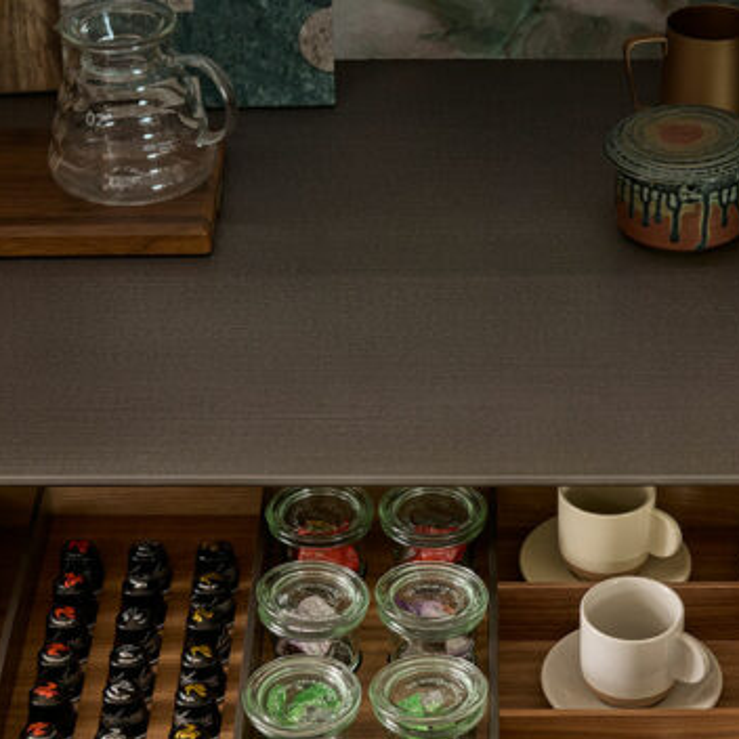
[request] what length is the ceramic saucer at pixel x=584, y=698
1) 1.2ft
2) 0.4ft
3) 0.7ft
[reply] 2) 0.4ft
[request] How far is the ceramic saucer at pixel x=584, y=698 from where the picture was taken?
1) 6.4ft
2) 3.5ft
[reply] 1) 6.4ft
